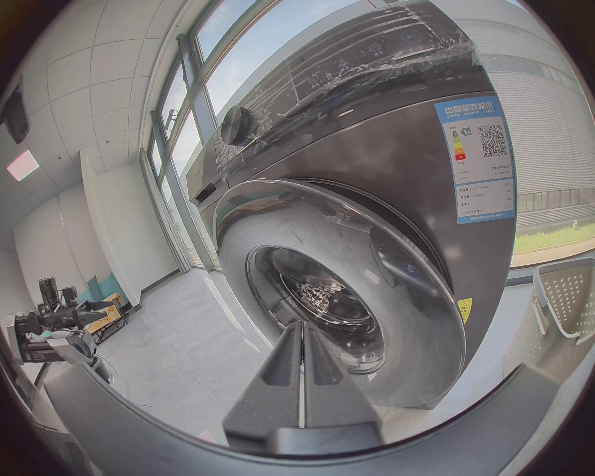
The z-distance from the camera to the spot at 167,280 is 2.70 m.
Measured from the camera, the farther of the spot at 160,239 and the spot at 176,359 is the spot at 160,239.
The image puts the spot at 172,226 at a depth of 2.84 m.
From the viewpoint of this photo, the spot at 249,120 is 0.18 m away.
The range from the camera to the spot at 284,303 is 0.40 m.
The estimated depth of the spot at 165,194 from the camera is 2.66 m.
